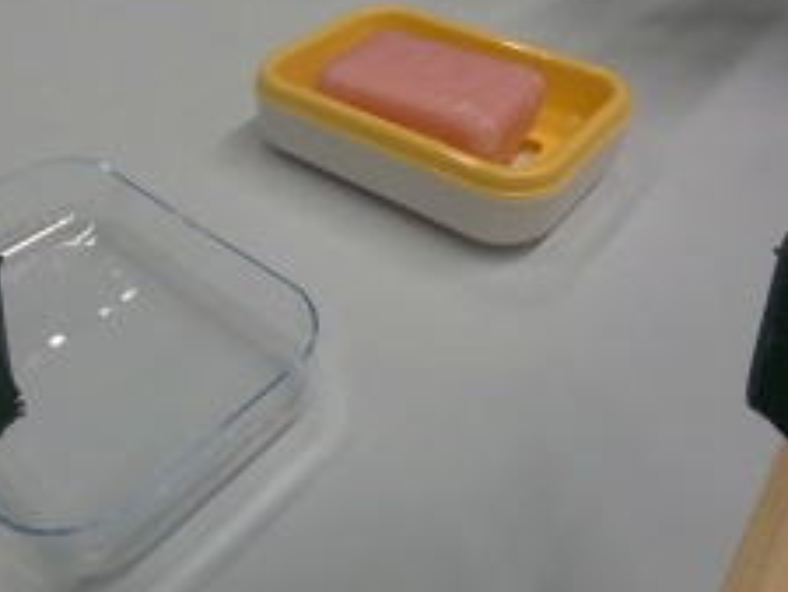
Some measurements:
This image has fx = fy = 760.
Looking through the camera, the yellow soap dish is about 9.8 inches away.
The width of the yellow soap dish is 5.2 inches.
